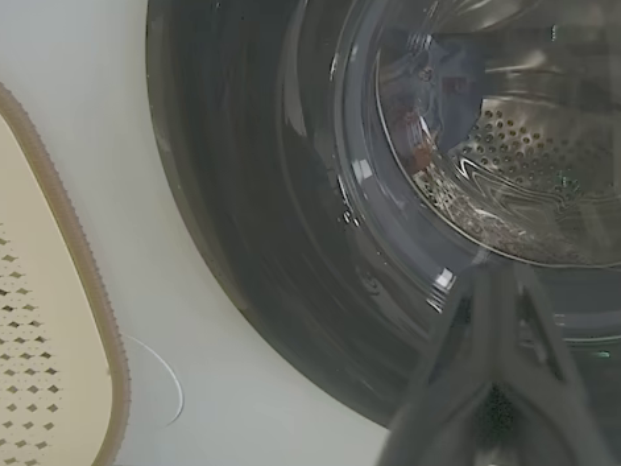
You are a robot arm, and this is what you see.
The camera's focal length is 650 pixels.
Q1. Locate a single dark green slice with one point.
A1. Not in this picture.

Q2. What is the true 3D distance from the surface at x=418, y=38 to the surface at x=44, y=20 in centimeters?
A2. 22.3

